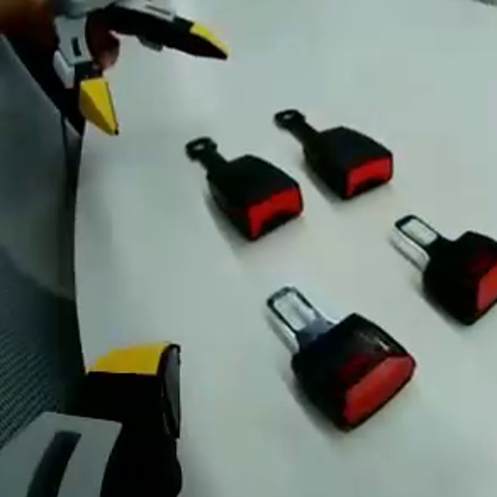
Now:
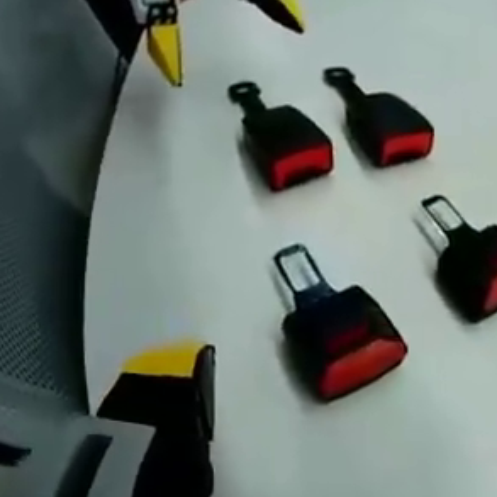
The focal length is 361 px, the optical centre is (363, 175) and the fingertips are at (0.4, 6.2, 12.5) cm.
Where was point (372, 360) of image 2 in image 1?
[385, 380]
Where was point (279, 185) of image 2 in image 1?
[254, 234]
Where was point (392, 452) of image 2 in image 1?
[423, 460]
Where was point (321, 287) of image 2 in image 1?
[319, 322]
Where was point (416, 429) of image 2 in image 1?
[440, 435]
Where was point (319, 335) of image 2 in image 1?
[329, 366]
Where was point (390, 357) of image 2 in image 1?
[401, 373]
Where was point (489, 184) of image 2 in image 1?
[452, 195]
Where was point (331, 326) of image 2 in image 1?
[338, 355]
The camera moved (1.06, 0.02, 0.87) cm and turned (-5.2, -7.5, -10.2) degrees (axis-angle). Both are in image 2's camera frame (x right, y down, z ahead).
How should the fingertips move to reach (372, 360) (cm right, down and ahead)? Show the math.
In image 1: (385, 380)
Lens distortion: too large to triangulate
Depth by eye ≈ 15.3 cm
Right of the camera ≈ 0.4 cm
Down from the camera ≈ 8.7 cm
Offset = (right, down, depth) − fingertips = (0.4, 8.7, 15.3) − (0.4, 6.2, 12.5) = (0.0, 2.5, 2.8) cm
Between the fingers? no
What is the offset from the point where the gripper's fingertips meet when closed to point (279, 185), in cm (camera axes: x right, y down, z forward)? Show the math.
In image 1: (254, 234)
Lens distortion: too large to triangulate
Depth by eye ≈ 24.8 cm
Right of the camera = (x − centre x) × depth ÷ focal length = (279 − 363) × 24.8 ÷ 361 = -5.8 cm
Down from the camera = (y − centre y) × depth ÷ focal length = (185 − 175) × 24.8 ÷ 361 = 0.7 cm
Offset = (right, down, depth) − fingertips = (-5.8, 0.7, 24.8) − (0.4, 6.2, 12.5) = (-6.2, -5.5, 12.3) cm
Between the fingers? no
